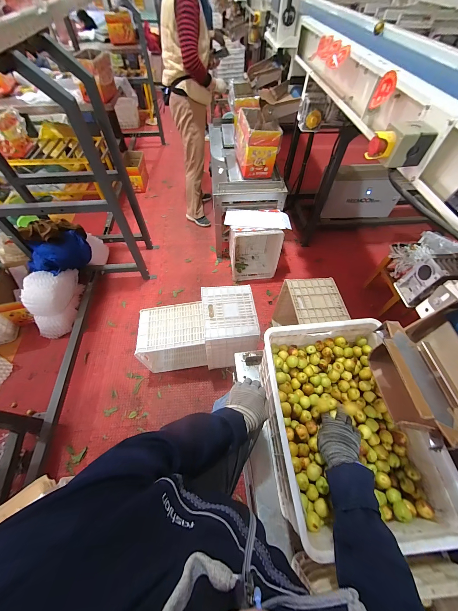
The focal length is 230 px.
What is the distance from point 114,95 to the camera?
202.1 cm

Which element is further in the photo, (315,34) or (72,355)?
(72,355)

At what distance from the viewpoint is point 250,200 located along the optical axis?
1740mm

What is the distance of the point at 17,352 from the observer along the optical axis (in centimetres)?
156.5

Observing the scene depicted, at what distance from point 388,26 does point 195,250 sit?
65.91 inches

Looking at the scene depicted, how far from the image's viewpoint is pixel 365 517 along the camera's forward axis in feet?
1.321

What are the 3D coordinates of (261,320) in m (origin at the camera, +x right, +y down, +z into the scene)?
(0.253, 0.119, 1.795)

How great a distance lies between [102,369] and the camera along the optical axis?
154.9cm

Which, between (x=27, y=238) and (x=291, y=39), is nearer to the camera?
(x=291, y=39)

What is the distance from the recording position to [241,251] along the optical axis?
2.024 m

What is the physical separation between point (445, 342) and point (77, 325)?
181.1 cm

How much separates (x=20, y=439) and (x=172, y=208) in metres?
2.161

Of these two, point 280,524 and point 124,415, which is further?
point 124,415

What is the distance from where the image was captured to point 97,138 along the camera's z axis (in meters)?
2.059

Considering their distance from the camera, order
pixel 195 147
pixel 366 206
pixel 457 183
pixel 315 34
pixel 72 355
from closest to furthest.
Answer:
pixel 457 183 < pixel 315 34 < pixel 72 355 < pixel 195 147 < pixel 366 206

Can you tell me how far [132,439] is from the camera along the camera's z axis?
0.328 meters

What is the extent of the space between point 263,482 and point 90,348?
1.420 meters

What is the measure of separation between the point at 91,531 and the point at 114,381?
4.924ft

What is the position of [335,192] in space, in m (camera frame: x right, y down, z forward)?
(0.918, -0.982, 2.005)

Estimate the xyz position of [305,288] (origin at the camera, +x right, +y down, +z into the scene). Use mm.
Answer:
(440, -98, 1329)

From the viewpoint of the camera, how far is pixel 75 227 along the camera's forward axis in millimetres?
1690

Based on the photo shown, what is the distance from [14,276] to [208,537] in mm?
2135

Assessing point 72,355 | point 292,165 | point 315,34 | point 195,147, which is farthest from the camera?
point 292,165
